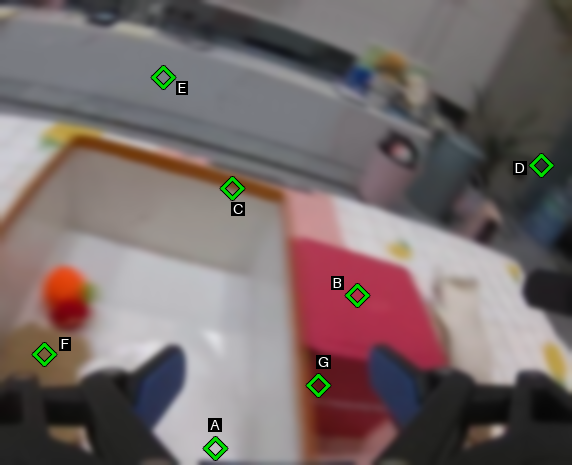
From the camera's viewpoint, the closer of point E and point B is point B.
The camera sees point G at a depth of 25 cm.
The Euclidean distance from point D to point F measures 253 cm.
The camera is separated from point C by 36 cm.
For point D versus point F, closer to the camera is point F.
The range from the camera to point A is 26 cm.
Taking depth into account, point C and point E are 136 cm apart.
